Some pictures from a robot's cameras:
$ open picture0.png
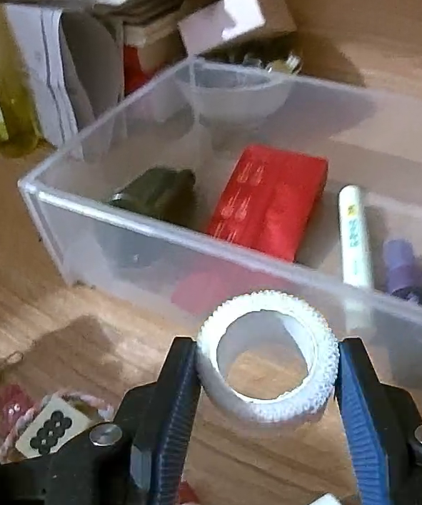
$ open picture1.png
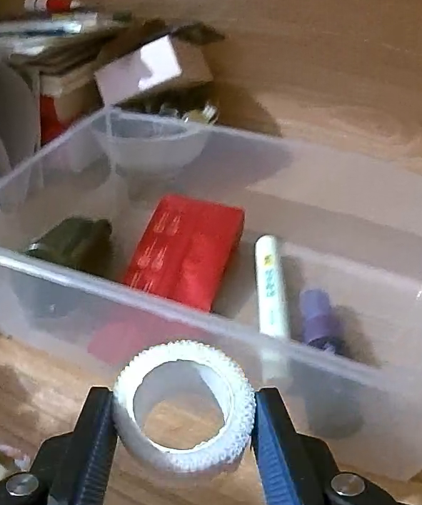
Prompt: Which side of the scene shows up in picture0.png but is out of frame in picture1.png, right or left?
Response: Left.

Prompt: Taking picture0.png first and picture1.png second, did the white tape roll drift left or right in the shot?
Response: Left.

